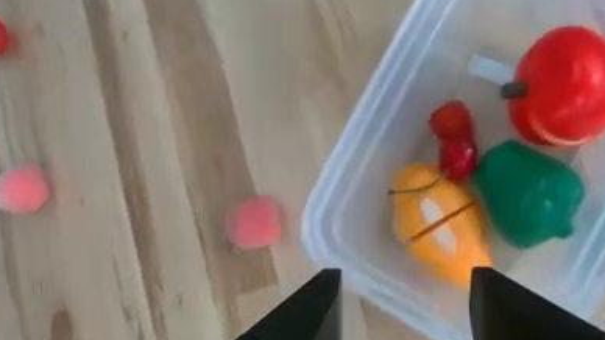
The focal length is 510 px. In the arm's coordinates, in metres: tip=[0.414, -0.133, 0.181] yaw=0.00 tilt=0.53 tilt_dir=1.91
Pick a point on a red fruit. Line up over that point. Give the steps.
Red fruit: pixel (573, 85)
Going straight down, the gripper lands at: (445, 280)
Error right in the image ≈ 0.062 m
Error up in the image ≈ 0.090 m
Image right, in the arm's axes = (cos(yaw), sin(yaw)) = (cos(0.00), sin(0.00)) = (1.000, 0.000)
Image up, in the arm's axes = (-sin(yaw), cos(yaw)) = (0.000, 1.000)
Move = error right × image right + error up × image up = 0.062 × (1.000, 0.000) + 0.090 × (0.000, 1.000) = (0.062, 0.090) m
New position = tip + move = (0.414, -0.133) + (0.062, 0.090) = (0.476, -0.043) m
Distance to move = √(0.062² + 0.090²) = 0.109 m
Lined up already (within 0.02 m)? 0.109 ≥ 0.02, so no
